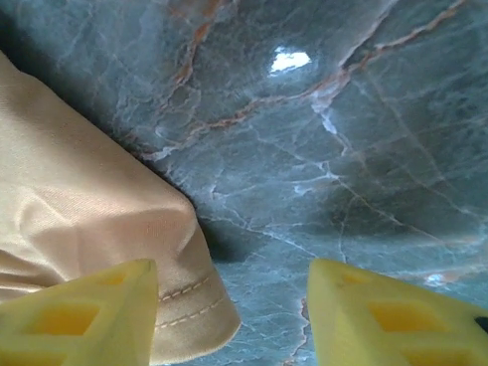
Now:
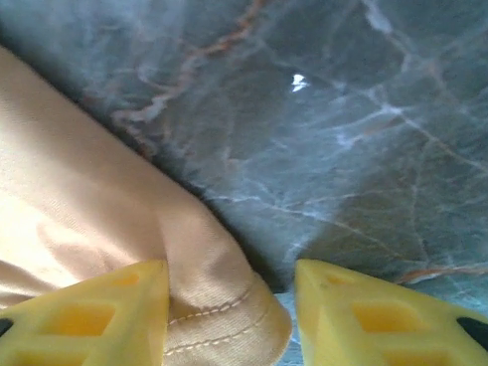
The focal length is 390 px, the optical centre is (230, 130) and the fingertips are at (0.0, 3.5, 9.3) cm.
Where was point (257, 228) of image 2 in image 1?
[227, 240]
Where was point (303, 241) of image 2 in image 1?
[260, 251]
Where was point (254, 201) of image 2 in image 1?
[227, 221]
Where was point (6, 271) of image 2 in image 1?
out of view
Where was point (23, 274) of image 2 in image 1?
[10, 257]
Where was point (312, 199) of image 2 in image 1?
[271, 224]
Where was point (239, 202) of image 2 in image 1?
[215, 221]
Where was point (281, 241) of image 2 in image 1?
[244, 249]
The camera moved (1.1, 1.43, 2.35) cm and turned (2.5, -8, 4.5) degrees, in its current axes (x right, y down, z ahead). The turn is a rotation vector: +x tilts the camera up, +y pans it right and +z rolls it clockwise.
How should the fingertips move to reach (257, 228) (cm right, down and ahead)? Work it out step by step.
Same point in image 1: (227, 240)
Lens distortion: small
Without the rotation = (227, 240) rotated by (-2.5, 8, -4.5) degrees = (292, 258)
Shift in x = 292 - 257 = 35 px
Pixels from centre = 292 - 230 = 62 px
Depth = (focal length * move right - pixels from centre * move ahead) / shift = (390 * 1.1 - 62 * 2.35) / 35 = (429 - 145.7) / 35 = 283.3 / 35 = 8.1 cm
Right of the camera = (x - centre x) * depth / focal length = (257 - 230) * 8.1 / 390 = 0.6 cm
Down from the camera = (y - centre y) * depth / focal length = (228 - 130) * 8.1 / 390 = 2.0 cm
From the fingertips = (right, down, depth) - fingertips = (0.6, 2.0, 8.1) - (0.0, 3.5, 9.3) = (0.6, -1.5, -1.2) cm
Would the fingertips close on that exact spot? no
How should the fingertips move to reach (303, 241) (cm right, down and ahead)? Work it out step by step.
Same point in image 1: (260, 251)
Lens distortion: small
Without the rotation = (260, 251) rotated by (-2.5, 8, -4.5) degrees = (327, 268)
Shift in y = 268 - 241 = 27 px
Pixels from centre = 268 - 130 = 138 px
Depth = (focal length * move down - pixels from centre * move ahead) / shift = (390 * 1.43 - 138 * 2.35) / 27 = (557.7 - 324.3) / 27 = 233.4 / 27 = 8.6 cm
Right of the camera = (x - centre x) * depth / focal length = (303 - 230) * 8.6 / 390 = 1.6 cm
Down from the camera = (y - centre y) * depth / focal length = (241 - 130) * 8.6 / 390 = 2.4 cm
From the fingertips = (right, down, depth) - fingertips = (1.6, 2.4, 8.6) - (0.0, 3.5, 9.3) = (1.6, -1.1, -0.7) cm
Would the fingertips close on that exact spot? maybe
